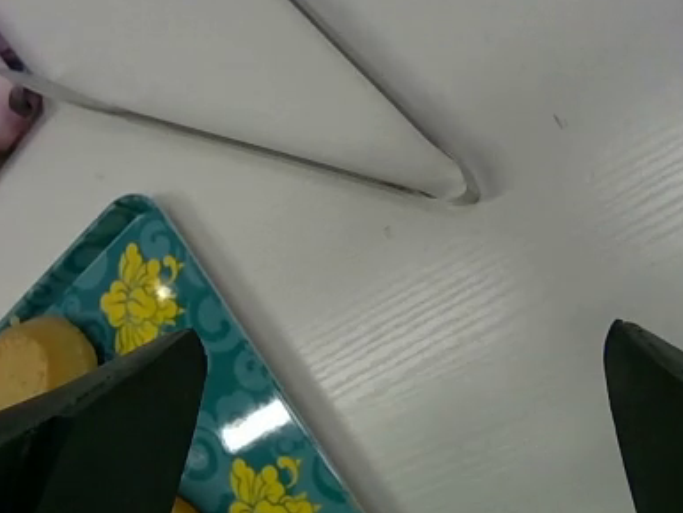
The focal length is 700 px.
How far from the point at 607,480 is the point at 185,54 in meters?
0.29

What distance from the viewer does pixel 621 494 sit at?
0.883ft

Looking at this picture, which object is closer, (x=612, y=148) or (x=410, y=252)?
(x=612, y=148)

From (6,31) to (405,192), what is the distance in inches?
11.14

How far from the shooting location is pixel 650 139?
0.891 feet

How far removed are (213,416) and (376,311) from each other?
101 mm

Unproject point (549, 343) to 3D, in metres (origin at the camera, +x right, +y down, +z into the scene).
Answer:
(0.087, 0.036, 0.286)

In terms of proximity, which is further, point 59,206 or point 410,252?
point 59,206

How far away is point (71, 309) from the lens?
1.324ft

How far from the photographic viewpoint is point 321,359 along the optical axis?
0.33 m

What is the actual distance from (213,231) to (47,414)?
0.875 feet

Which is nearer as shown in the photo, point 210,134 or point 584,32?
point 584,32

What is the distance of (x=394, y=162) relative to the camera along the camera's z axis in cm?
32.3

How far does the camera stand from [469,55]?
0.31 m

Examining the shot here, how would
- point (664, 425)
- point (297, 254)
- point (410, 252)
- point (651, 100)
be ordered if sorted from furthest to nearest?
point (297, 254) → point (410, 252) → point (651, 100) → point (664, 425)

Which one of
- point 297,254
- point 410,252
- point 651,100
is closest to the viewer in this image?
point 651,100

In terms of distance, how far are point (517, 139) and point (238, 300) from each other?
0.16m

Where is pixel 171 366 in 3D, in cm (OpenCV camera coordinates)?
(-3.2, 2.1, 13.8)

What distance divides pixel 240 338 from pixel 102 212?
10.2 centimetres

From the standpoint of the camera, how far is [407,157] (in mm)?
320

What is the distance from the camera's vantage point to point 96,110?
1.340 ft

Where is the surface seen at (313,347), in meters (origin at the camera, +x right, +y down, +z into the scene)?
(-0.013, 0.043, 0.336)

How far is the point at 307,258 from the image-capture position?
0.34 meters
